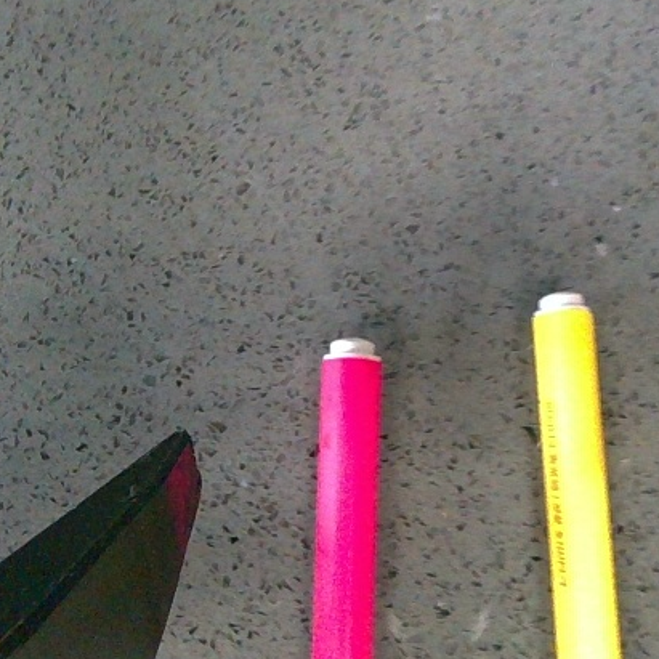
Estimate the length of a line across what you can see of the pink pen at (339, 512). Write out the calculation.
Physical size ≈ 1.4 cm
Endpoints: (317, 512), (375, 514)
Size in pixels = sqrt((375 - 317)^2 + (514 - 512)^2) = 58 px
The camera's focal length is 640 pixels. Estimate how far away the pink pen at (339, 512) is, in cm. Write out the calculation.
Depth = focal length * physical size / size in pixels = 640 * 1.4 / 58 = 15.4 cm
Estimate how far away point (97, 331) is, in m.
0.18
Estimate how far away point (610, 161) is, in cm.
18.4
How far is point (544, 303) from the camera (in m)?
0.17
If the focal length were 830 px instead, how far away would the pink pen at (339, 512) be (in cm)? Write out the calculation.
Depth = focal length * physical size / size in pixels = 830 * 1.4 / 58 = 20.0 cm
